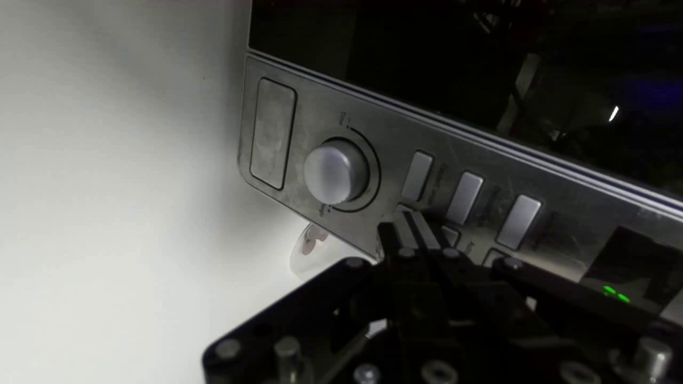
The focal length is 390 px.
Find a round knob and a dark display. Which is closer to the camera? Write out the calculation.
Round knob: at (334, 173), depth ≈ 17.2 cm
Dark display: at (630, 261), depth ≈ 12.5 cm
Comparison: 12.5 < 17.2
Closer: dark display
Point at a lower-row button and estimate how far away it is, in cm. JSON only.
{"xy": [404, 207], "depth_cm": 16.7}
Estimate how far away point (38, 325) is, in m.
0.183
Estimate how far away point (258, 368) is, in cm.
8.2
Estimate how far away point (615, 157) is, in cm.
12.0
